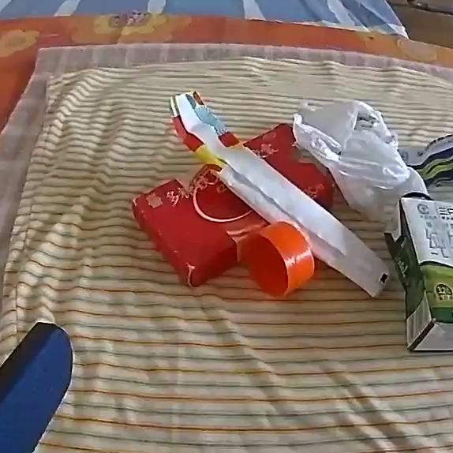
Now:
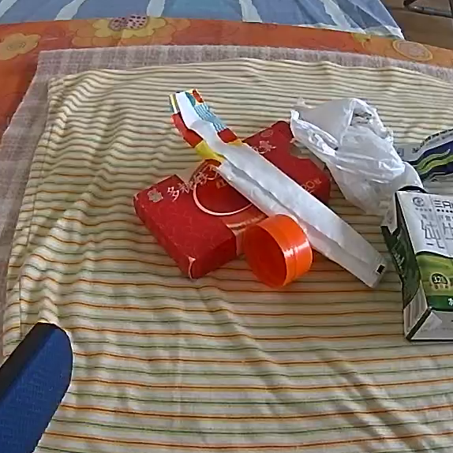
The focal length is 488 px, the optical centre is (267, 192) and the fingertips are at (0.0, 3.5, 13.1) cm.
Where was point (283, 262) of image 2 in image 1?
[285, 271]
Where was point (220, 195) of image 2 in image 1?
[221, 200]
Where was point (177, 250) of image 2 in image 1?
[177, 257]
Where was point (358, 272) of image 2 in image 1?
[361, 281]
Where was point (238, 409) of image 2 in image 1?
[238, 421]
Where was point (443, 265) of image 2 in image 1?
[447, 275]
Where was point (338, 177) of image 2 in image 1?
[341, 183]
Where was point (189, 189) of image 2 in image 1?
[188, 194]
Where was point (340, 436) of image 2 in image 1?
[341, 449]
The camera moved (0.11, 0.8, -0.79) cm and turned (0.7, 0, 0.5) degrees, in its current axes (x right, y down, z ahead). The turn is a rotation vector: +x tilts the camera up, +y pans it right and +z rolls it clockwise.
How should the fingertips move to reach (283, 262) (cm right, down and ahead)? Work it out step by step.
In image 1: (285, 271)
Lens distortion: small
With the camera's turn undone = (285, 271) rotated by (-0.7, 0, -0.5) degrees = (286, 277)
Disparity in y = 277 - 262 = 15 px
Pixels from centre = 277 - 192 = 85 px
Depth = (focal length * move down - pixels from centre * move ahead) / disparity = (488 * 0.8 - 85 * (-0.79)) / 15 = (390.4 - (-67.15)) / 15 = 457.55 / 15 = 30.5 cm
Right of the camera = (x - centre x) * depth / focal length = (283 - 267) * 30.5 / 488 = 1.0 cm
Down from the camera = (y - centre y) * depth / focal length = (262 - 192) * 30.5 / 488 = 4.4 cm
Offset = (right, down, depth) - fingertips = (1.0, 4.4, 30.5) - (0.0, 3.5, 13.1) = (1.0, 0.9, 17.4) cm
Between the fingers? no
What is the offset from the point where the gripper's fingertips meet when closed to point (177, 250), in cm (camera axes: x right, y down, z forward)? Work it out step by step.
In image 1: (177, 257)
Lens distortion: small
With the camera's turn undone = (177, 257) rotated by (-0.7, 0, -0.5) degrees = (177, 264)
Disparity in y = 264 - 250 = 14 px
Pixels from centre = 264 - 192 = 72 px
Depth = (focal length * move down - pixels from centre * move ahead) / disparity = (488 * 0.8 - 72 * (-0.79)) / 14 = (390.4 - (-56.88)) / 14 = 447.28 / 14 = 31.9 cm
Right of the camera = (x - centre x) * depth / focal length = (177 - 267) * 31.9 / 488 = -5.9 cm
Down from the camera = (y - centre y) * depth / focal length = (250 - 192) * 31.9 / 488 = 3.8 cm
Offset = (right, down, depth) - fingertips = (-5.9, 3.8, 31.9) - (0.0, 3.5, 13.1) = (-5.9, 0.3, 18.8) cm
Between the fingers? no
